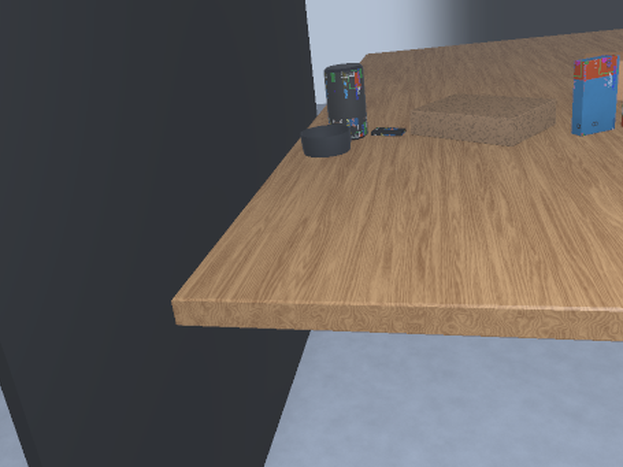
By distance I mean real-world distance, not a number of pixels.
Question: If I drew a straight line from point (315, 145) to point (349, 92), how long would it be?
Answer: 119 mm

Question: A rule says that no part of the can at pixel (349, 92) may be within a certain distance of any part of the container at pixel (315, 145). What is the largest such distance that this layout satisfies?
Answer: 12 mm

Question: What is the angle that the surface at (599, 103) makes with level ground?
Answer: 90 degrees

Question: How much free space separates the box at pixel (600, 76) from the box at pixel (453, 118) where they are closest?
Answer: 42 mm

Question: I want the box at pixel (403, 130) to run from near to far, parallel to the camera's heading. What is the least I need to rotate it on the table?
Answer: 62 degrees

